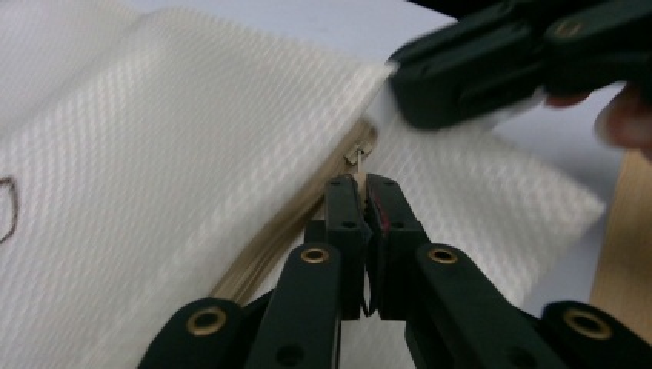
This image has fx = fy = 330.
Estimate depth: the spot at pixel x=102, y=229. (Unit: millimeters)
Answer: approximately 147 mm
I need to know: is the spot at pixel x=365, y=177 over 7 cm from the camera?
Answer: yes
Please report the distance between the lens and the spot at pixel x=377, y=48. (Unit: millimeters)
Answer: approximately 256 mm
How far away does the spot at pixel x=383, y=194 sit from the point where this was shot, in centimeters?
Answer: approximately 9.3 cm
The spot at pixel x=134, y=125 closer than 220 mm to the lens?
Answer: yes
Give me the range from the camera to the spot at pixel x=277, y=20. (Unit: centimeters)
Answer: approximately 26.9 cm
